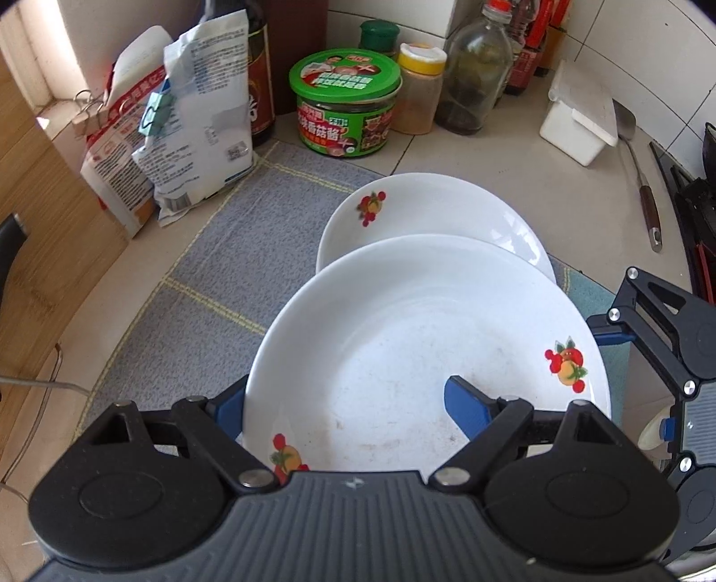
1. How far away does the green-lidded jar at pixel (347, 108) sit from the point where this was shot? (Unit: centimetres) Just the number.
25.2
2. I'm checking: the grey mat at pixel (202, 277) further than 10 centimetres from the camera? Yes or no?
yes
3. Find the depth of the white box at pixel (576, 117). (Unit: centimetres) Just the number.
30.1
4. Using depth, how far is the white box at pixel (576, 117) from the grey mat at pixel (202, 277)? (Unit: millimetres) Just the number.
449
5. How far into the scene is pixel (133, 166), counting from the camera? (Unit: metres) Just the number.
0.218
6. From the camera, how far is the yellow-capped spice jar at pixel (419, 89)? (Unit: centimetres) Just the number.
28.4
